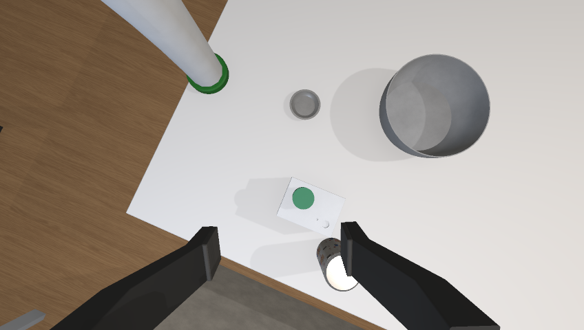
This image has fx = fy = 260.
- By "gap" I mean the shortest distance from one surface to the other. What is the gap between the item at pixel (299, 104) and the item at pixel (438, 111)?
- 12.4cm.
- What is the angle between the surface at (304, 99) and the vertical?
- 88 degrees.
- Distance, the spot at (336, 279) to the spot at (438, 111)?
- 42.9cm.
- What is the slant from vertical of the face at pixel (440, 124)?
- 90 degrees.
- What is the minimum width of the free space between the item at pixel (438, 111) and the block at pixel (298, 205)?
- 15.2cm.
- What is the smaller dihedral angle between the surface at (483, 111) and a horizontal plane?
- 88 degrees.
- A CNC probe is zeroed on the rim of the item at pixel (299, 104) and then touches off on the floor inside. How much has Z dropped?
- 0.9cm.
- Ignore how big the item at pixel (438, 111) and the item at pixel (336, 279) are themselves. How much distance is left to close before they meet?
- 22.4cm.
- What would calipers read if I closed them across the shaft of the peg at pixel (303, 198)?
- 4.0cm.
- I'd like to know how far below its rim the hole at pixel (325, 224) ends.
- 0.4cm.
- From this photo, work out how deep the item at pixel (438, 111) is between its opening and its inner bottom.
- 8.3cm.
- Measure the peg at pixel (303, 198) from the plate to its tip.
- 2.6cm.
